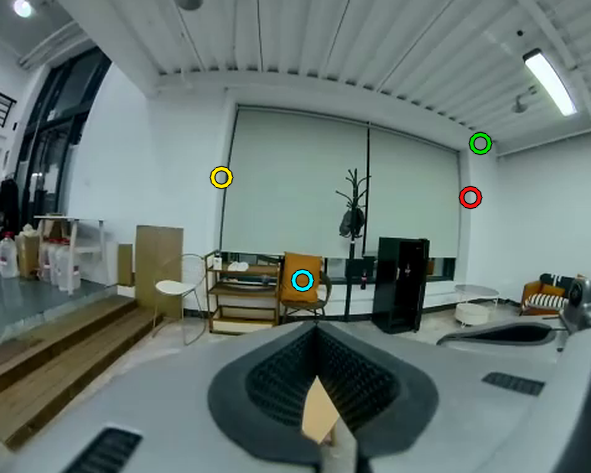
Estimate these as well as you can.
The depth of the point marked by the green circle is 2.21 m.
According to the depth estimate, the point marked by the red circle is 2.28 m from the camera.
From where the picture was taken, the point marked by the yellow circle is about 2.09 m away.
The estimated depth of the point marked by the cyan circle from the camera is 1.92 m.
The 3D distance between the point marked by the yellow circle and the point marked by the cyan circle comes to 1.49 m.
